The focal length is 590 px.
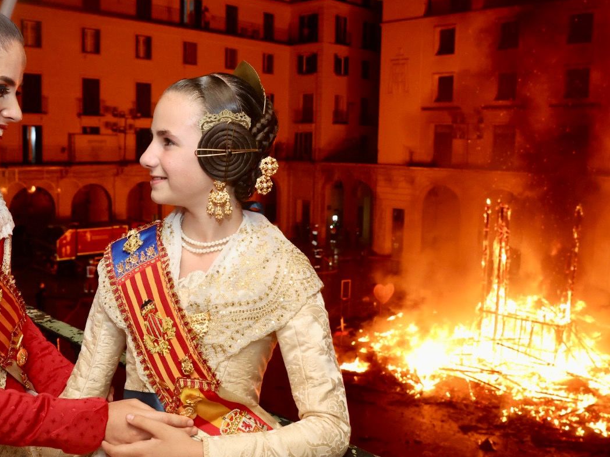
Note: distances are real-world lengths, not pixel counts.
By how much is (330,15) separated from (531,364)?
2648cm

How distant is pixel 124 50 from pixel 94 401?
99.7ft

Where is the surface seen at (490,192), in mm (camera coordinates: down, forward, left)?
(-1723, 29407, -8764)

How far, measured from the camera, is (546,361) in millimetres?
17091

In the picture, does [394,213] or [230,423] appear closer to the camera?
[230,423]

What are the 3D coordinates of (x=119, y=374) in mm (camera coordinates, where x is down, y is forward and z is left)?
(1395, 5536, 1765)

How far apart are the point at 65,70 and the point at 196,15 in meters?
8.56

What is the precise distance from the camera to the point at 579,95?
28017 millimetres

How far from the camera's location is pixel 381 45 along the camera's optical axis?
117ft

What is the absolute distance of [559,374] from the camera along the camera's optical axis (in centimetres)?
1654

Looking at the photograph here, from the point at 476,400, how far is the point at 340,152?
82.0 ft

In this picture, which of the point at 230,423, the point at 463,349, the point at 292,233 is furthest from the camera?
the point at 292,233

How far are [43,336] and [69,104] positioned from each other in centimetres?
2792

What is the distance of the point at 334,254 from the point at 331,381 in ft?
94.8

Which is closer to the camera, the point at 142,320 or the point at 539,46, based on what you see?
the point at 142,320

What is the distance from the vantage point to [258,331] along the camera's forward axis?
239 centimetres

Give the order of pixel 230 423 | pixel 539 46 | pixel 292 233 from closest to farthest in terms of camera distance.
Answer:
pixel 230 423, pixel 539 46, pixel 292 233

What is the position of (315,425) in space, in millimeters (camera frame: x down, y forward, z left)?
(717, 2195, -33)

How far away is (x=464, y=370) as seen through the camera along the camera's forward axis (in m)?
16.8

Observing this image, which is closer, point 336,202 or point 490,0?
point 490,0

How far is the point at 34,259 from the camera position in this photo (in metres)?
24.5

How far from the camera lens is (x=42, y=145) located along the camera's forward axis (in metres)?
27.2

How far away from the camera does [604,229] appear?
88.7ft
